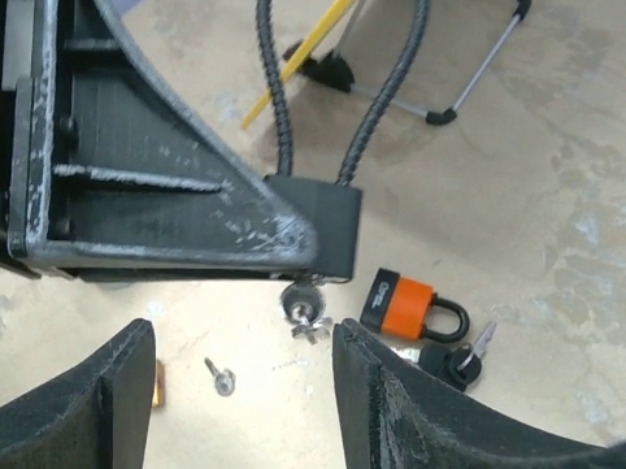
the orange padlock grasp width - 41 mm
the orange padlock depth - 399 mm
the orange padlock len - 73 mm
